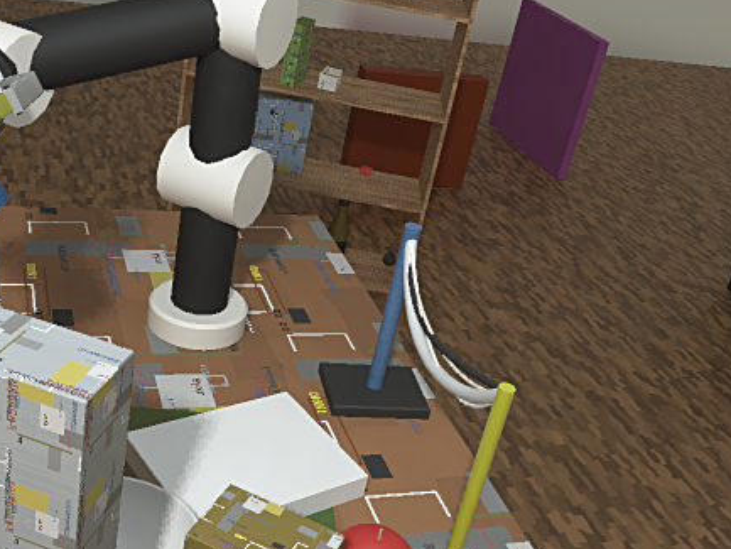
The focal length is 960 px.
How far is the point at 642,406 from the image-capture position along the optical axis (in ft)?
8.081

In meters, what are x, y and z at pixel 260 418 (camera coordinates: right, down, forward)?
(-0.103, 0.141, 0.943)

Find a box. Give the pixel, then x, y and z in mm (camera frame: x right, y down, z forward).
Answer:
(247,456), at (-110, 169, 887)

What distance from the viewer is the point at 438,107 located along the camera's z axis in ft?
8.437

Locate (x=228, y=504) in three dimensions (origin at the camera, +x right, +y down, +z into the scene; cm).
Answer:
(-9.3, 15.6, 65.1)

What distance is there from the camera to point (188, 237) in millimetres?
1034

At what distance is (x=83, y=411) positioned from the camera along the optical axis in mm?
483

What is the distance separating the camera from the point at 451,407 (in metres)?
2.284

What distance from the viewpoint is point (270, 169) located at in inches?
41.03

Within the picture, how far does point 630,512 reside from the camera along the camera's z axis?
2073 mm

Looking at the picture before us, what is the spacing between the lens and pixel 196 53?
923 mm

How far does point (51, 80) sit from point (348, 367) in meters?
0.440
